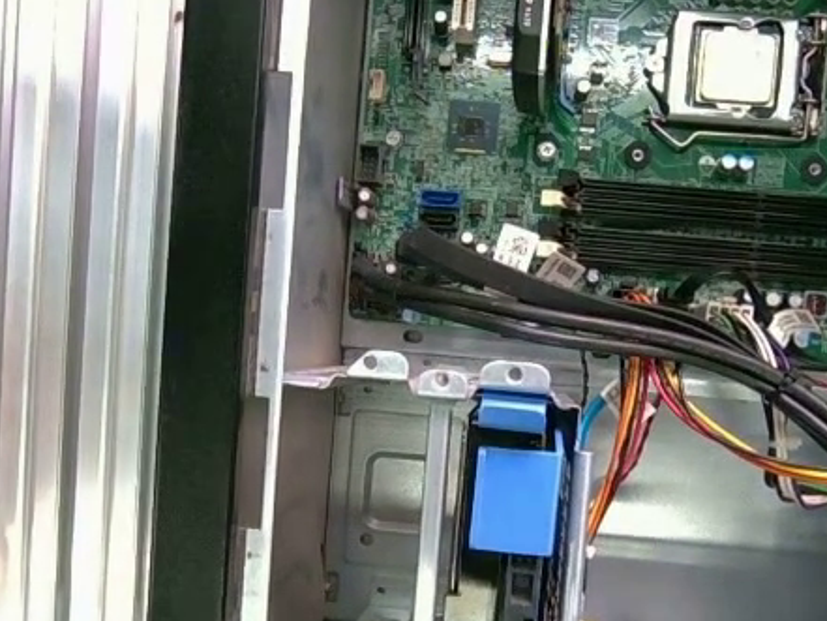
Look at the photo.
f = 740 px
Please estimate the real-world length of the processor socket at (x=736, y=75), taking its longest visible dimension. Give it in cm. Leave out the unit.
7.2
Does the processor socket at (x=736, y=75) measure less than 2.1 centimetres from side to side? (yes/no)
no
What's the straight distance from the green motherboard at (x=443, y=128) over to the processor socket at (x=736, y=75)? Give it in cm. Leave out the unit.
12.5
